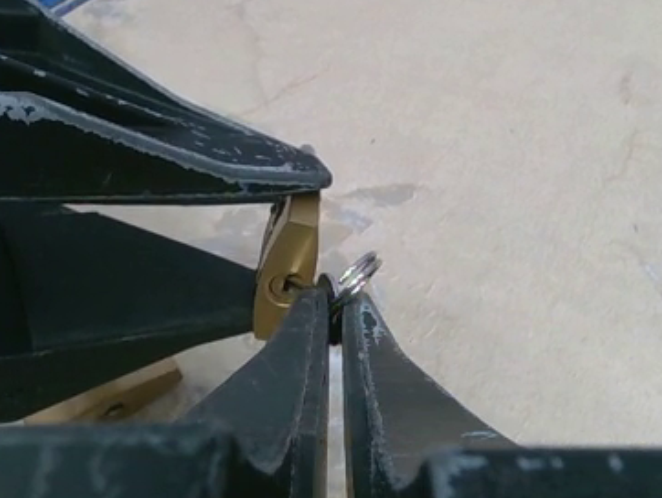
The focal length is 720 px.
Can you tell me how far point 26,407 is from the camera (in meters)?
0.169

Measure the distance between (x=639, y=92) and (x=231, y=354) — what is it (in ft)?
0.798

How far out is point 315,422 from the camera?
8.4cm

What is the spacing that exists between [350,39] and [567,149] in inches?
5.53

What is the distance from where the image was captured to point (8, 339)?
16.1 centimetres

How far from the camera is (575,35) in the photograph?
0.395 metres

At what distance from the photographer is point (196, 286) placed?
188 millimetres

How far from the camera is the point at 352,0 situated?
0.429 m

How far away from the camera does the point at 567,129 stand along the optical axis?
1.145ft

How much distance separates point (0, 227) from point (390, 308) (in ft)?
0.513

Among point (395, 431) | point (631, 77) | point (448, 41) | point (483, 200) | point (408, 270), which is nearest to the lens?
point (395, 431)

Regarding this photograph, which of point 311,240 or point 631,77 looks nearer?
point 311,240

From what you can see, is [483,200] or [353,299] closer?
[353,299]

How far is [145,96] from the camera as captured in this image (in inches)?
6.99

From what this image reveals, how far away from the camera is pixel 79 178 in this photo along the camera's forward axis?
5.48 inches

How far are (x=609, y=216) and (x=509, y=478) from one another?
1.002 feet

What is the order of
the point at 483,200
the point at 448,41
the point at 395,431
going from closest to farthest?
1. the point at 395,431
2. the point at 483,200
3. the point at 448,41

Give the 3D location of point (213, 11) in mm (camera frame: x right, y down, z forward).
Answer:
(-71, -144, 432)

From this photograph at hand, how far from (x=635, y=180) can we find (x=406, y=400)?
0.901 ft

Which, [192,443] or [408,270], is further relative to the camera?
[408,270]

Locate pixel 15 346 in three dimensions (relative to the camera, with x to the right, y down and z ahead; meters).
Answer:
(-0.070, 0.021, 0.160)

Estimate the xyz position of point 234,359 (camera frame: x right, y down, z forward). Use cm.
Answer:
(-3.7, 4.3, 28.4)
